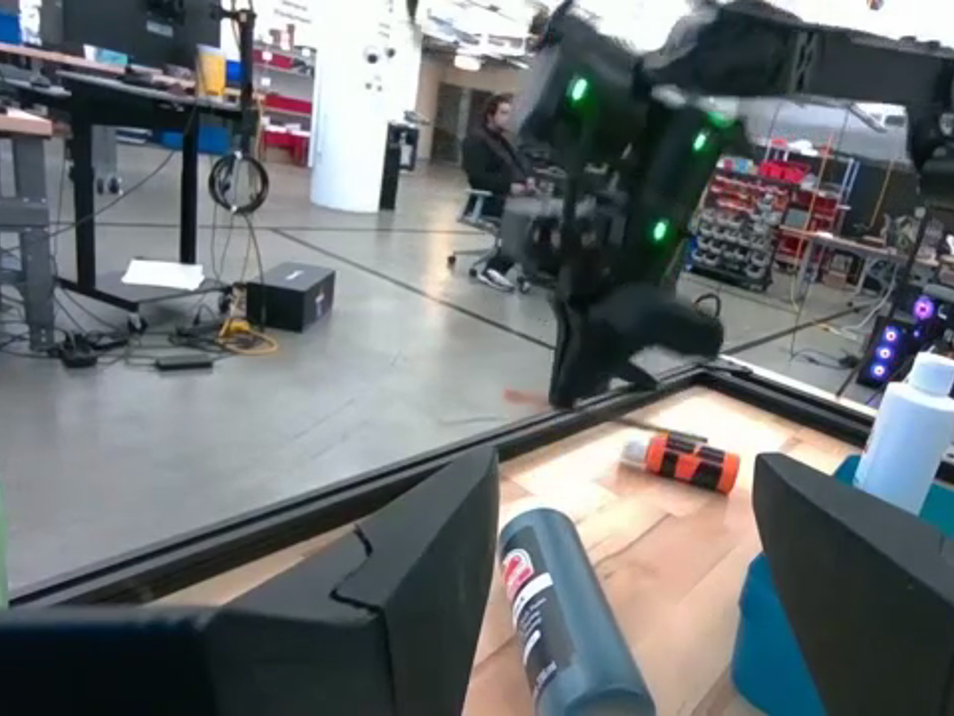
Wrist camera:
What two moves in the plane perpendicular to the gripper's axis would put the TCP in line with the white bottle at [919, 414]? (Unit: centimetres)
22.6 cm to the right, then 12.5 cm down
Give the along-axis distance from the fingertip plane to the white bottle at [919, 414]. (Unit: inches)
11.9 in
